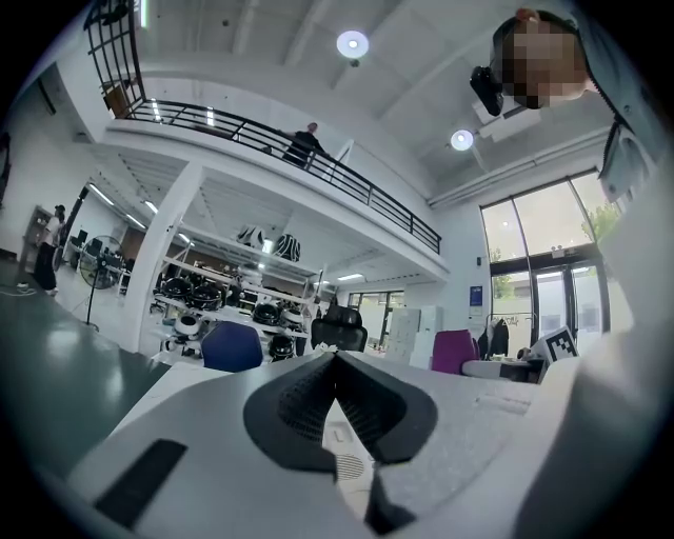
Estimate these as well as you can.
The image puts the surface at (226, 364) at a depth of 0.9 meters.
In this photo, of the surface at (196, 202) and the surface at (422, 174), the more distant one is the surface at (422, 174).
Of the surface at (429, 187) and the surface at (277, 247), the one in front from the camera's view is the surface at (277, 247).
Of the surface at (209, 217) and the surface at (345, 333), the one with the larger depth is the surface at (209, 217).
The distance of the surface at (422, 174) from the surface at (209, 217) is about 6.0 meters.
